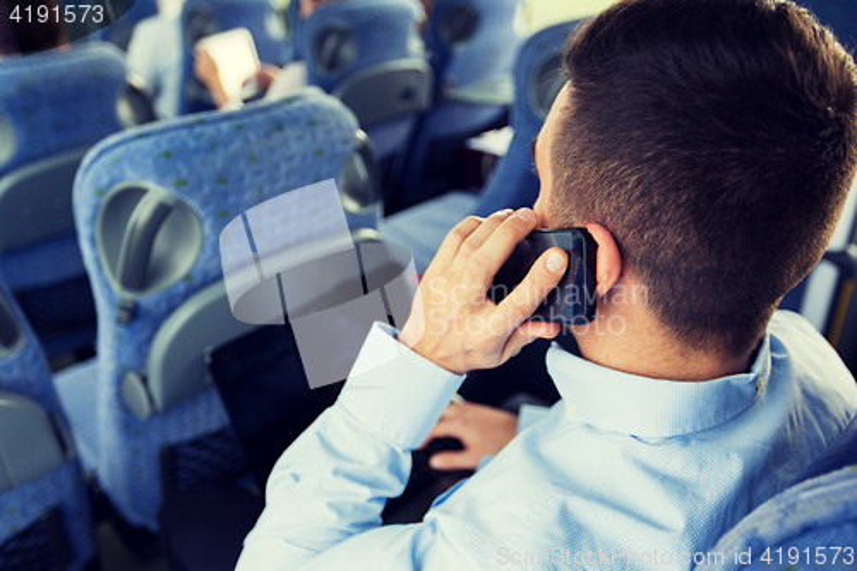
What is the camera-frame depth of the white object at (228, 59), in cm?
173.2
